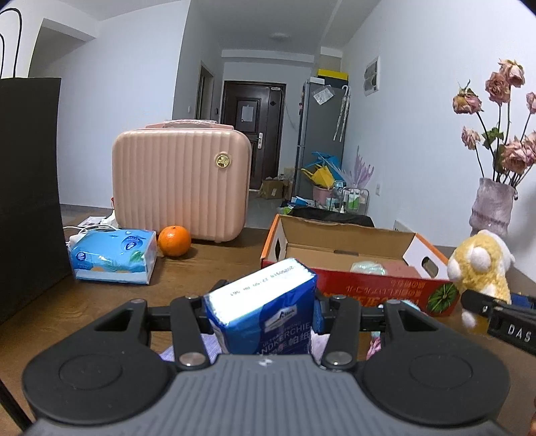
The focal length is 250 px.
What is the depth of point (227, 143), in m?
0.450
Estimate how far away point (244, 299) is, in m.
0.101
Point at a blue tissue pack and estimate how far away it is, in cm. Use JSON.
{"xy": [263, 312], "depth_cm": 9.8}
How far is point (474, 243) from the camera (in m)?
0.170
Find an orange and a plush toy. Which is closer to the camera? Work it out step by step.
Orange: pixel (174, 239), depth ≈ 43.3 cm
Plush toy: pixel (479, 264), depth ≈ 15.7 cm
Depths: 15.7 < 43.3
Closer: plush toy
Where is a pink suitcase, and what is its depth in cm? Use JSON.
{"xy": [177, 173], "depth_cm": 46.7}
